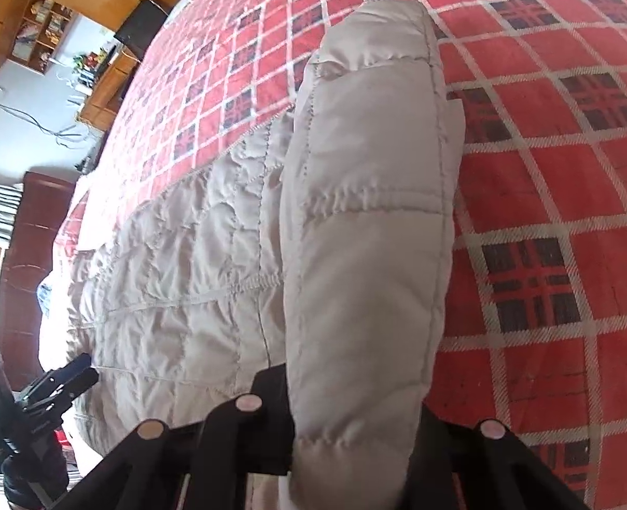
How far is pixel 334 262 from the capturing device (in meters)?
0.084

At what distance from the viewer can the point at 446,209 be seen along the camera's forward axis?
0.084 meters

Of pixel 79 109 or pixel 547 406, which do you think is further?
pixel 79 109

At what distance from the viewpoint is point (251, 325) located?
186 millimetres

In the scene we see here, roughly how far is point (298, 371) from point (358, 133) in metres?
0.072

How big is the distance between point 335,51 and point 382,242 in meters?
0.086

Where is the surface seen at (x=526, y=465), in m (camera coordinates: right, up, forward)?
(0.052, -0.051, 0.052)

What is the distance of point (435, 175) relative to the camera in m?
0.086

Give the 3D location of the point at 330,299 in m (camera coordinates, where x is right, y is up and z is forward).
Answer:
(0.004, -0.011, 0.082)

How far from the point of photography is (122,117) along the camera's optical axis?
0.649m

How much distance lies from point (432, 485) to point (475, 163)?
16.4cm

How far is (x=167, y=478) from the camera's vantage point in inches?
2.38

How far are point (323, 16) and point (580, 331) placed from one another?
0.369 m

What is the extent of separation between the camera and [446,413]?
0.136 meters

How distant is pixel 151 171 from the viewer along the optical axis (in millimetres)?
408

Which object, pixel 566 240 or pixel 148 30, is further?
pixel 148 30

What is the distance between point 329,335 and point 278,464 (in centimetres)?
3.8

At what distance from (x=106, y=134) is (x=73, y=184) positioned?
2.028 feet

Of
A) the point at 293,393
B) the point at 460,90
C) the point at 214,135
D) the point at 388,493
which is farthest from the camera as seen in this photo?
the point at 214,135

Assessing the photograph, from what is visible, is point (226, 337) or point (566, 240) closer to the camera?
point (566, 240)

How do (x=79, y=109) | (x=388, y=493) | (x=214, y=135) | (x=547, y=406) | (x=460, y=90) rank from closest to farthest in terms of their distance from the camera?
(x=388, y=493)
(x=547, y=406)
(x=460, y=90)
(x=214, y=135)
(x=79, y=109)

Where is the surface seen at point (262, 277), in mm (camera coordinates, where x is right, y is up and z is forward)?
(-30, -13, 190)

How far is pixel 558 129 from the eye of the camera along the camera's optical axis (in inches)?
5.30
